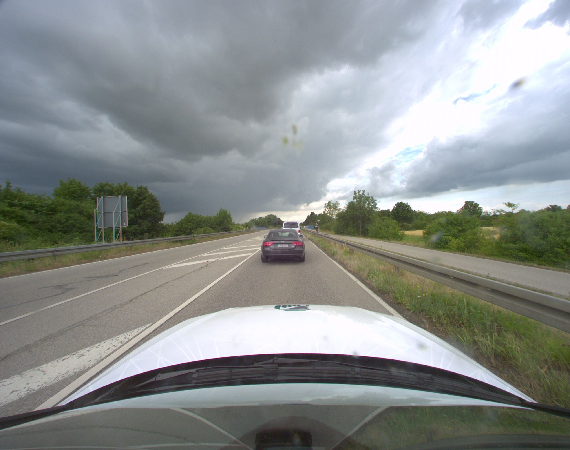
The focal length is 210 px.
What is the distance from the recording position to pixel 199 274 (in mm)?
6784

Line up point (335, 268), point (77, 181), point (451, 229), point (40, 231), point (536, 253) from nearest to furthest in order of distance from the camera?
point (335, 268) → point (536, 253) → point (451, 229) → point (40, 231) → point (77, 181)

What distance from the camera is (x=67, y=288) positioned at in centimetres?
546

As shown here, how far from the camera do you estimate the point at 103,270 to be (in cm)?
782

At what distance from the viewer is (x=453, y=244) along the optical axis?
11665mm

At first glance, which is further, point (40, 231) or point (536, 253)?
point (40, 231)

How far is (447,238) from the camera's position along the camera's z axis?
12873 millimetres

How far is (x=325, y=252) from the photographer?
465 inches

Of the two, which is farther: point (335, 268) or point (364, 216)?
point (364, 216)

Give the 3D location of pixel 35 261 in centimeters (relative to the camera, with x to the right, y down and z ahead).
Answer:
(-1149, 168, 965)

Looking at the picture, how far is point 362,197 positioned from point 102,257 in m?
25.8

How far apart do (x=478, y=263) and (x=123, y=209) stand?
62.7 feet

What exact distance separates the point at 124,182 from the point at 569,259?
129ft

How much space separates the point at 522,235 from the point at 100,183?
3957 centimetres

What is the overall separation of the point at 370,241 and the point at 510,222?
10312mm

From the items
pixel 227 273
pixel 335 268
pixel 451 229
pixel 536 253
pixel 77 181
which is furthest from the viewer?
pixel 77 181

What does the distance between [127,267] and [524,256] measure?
15605 mm

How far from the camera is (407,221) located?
217 feet

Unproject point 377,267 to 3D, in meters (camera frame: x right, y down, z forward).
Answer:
(2.58, 1.26, 6.25)

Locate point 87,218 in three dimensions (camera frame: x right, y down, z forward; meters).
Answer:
(-20.33, -0.54, 21.56)

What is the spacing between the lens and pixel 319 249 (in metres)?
13.4

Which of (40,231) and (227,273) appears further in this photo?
(40,231)

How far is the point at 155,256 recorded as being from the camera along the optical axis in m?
11.5
